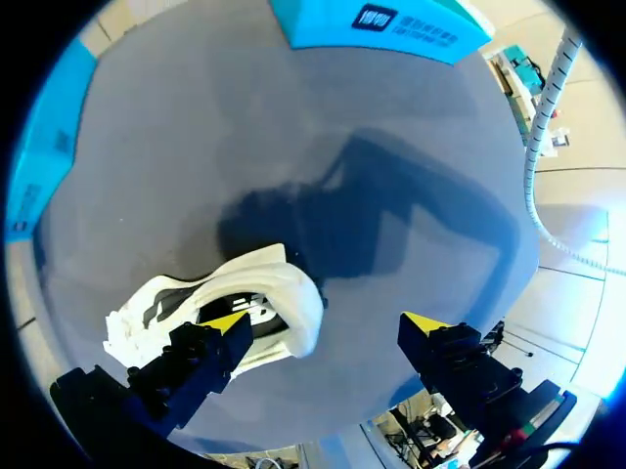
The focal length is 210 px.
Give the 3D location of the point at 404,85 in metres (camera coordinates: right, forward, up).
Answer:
(0.124, 0.240, 0.246)

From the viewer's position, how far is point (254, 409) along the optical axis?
229 mm

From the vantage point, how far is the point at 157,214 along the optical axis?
0.18 m

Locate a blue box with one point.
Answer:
(391,25)

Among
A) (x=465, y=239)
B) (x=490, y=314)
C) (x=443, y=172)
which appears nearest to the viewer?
(x=443, y=172)

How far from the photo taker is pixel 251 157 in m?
0.20

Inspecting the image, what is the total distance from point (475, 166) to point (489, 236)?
0.466 ft

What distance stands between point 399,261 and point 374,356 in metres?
0.15

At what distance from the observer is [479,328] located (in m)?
0.35

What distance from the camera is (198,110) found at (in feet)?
0.58

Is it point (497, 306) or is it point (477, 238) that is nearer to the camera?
point (477, 238)

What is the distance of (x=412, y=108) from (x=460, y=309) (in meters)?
0.36

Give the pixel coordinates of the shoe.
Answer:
(270, 294)

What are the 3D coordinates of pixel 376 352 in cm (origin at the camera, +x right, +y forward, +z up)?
(7.4, 26.8, -16.7)

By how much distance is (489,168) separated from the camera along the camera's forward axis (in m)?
0.31

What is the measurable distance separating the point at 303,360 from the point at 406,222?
0.23 metres

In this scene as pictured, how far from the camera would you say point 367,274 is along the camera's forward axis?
251 mm

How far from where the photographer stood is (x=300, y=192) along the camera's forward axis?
0.22 metres

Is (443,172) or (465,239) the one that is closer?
(443,172)
